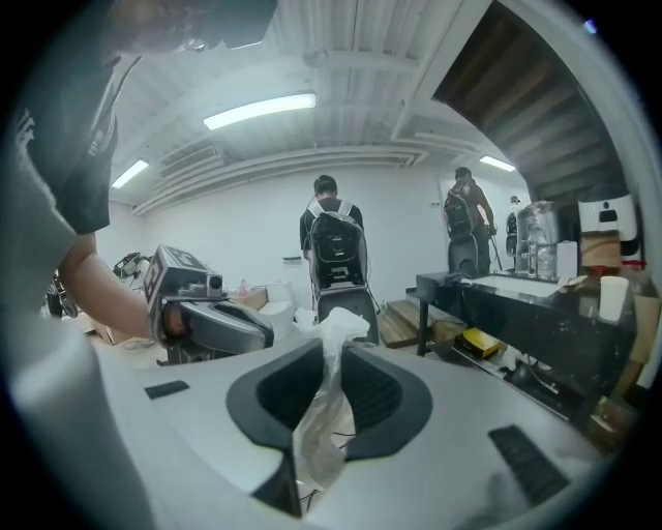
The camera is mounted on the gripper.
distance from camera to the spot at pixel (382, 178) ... 2.30 meters.
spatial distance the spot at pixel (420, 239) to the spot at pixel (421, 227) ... 0.21 meters.
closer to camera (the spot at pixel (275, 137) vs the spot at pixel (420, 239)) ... The spot at pixel (275, 137).
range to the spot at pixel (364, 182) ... 2.31 meters.
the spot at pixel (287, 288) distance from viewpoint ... 2.17 meters.
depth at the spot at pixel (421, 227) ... 2.34 meters.
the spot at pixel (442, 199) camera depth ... 2.30 meters.
